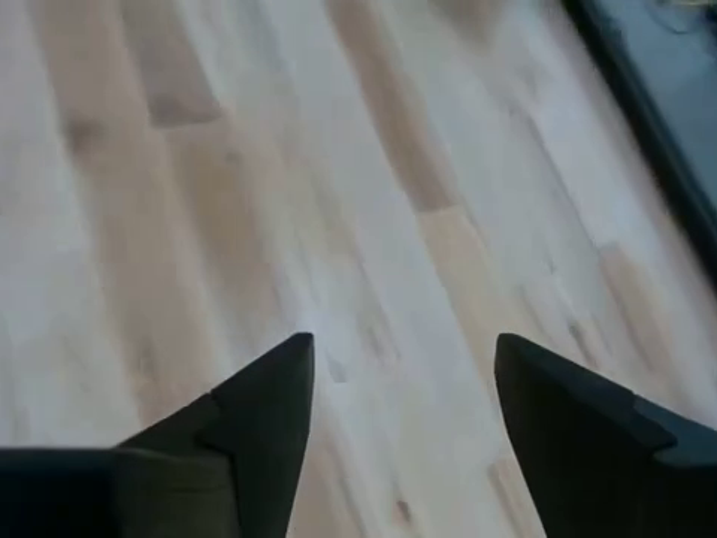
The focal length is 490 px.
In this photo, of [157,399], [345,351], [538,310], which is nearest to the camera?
[157,399]

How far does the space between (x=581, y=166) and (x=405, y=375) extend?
21.7cm

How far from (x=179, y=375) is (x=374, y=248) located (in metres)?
0.124

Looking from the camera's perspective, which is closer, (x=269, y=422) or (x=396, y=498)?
(x=269, y=422)

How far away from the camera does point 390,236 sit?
289 mm

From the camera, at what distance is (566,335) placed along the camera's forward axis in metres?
0.306

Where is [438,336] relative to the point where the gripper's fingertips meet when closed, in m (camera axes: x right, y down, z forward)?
(0.034, 0.020, 0.169)

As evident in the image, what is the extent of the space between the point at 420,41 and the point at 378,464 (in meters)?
0.285

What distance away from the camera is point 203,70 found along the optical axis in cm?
28.6

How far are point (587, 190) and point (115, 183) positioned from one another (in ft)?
1.020

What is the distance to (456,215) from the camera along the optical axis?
30.9cm

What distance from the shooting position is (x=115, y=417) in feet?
0.707

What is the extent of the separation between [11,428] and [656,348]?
1.208 ft

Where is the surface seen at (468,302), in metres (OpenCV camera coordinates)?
(0.066, 0.020, 0.291)

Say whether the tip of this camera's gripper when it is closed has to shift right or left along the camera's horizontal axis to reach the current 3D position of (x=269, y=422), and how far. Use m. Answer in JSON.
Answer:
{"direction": "left", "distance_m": 0.025}

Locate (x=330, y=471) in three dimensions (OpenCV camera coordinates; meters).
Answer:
(-0.013, 0.099, 0.236)

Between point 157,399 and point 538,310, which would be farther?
point 538,310

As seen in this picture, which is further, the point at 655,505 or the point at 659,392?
the point at 659,392

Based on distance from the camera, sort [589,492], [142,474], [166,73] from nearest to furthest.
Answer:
[142,474]
[589,492]
[166,73]

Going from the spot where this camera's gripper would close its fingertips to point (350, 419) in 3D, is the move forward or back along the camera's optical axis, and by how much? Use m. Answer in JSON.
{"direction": "forward", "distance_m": 0.138}

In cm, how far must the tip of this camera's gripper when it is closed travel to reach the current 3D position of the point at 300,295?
15.7

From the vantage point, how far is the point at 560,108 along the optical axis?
14.67 inches

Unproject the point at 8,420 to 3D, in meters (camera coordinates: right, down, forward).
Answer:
(-0.146, 0.063, 0.203)

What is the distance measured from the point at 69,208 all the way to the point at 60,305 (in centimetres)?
4.9

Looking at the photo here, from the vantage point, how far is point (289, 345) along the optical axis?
9.8 centimetres

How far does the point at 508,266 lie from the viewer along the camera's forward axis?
30.8 centimetres

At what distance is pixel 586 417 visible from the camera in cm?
7.0
